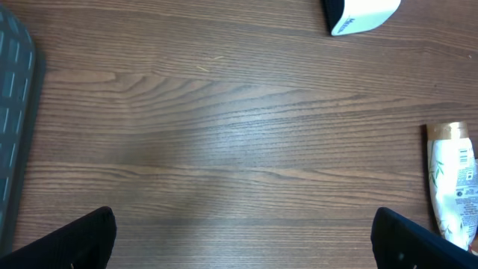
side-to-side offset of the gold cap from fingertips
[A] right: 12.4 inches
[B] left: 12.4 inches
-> A
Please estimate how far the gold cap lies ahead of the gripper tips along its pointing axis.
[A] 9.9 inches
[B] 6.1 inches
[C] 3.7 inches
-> A
